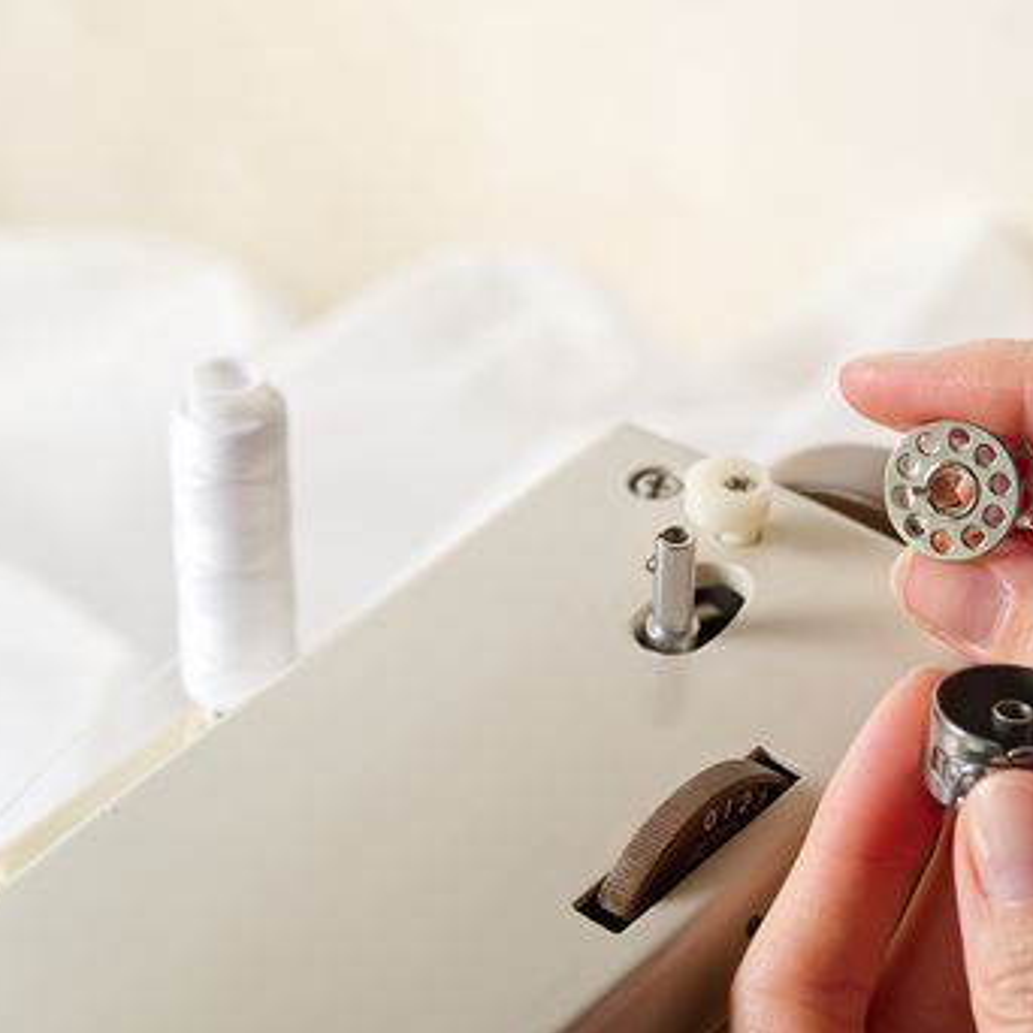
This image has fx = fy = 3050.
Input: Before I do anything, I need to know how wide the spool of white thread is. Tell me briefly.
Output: It's about 19 millimetres across.
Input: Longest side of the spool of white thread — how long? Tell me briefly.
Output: Estimated 59 millimetres.
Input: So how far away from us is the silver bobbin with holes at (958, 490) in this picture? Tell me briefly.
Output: The silver bobbin with holes at (958, 490) sits about 454 millimetres away.
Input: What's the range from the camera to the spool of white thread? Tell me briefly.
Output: About 518 millimetres from the camera.
